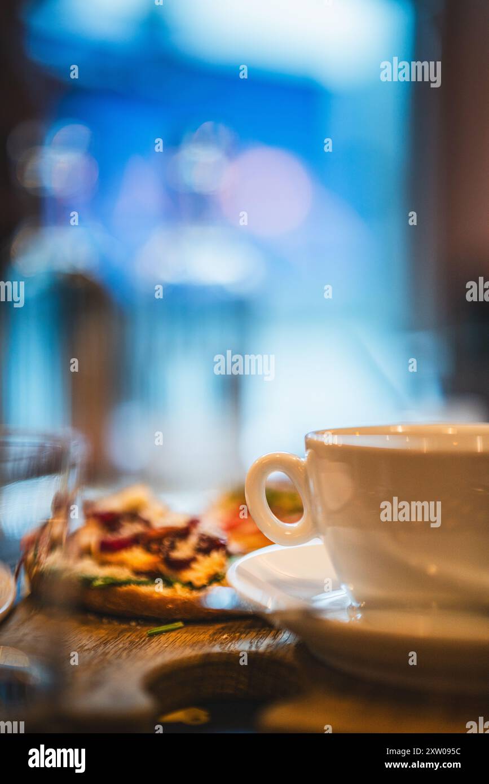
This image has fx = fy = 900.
which bigger the cup handle or the open-faced sandwich at (128, 559) = the open-faced sandwich
the cup handle width across = 2.7 cm
